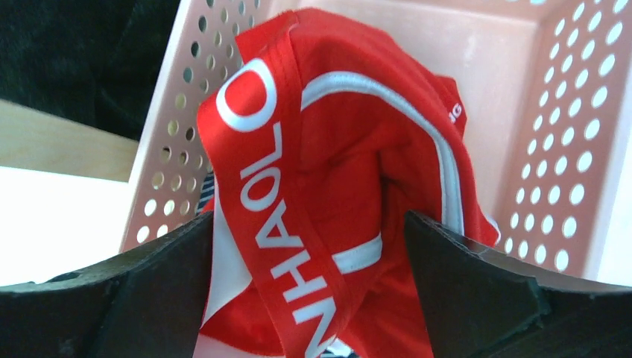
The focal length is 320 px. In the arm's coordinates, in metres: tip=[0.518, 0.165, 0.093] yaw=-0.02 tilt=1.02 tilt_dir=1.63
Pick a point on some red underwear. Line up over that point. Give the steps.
Red underwear: pixel (328, 149)
Going straight down, the gripper lands at: (311, 216)
Offset right in the image ≈ 0.010 m
Offset up in the image ≈ 0.026 m
Image right, in the arm's axes = (cos(yaw), sin(yaw)) = (cos(-0.02), sin(-0.02)) = (1.000, -0.020)
Image up, in the arm's axes = (-sin(yaw), cos(yaw)) = (0.020, 1.000)
Move = offset right · image right + offset up · image up = 0.010 · (1.000, -0.020) + 0.026 · (0.020, 1.000) = (0.011, 0.026) m
New position = tip + move = (0.518, 0.165) + (0.011, 0.026) = (0.529, 0.191) m
Distance to move = √(0.011² + 0.026²) = 0.028 m
Lined up to begin with (within 0.02 m)? 0.028 ≥ 0.02, so no
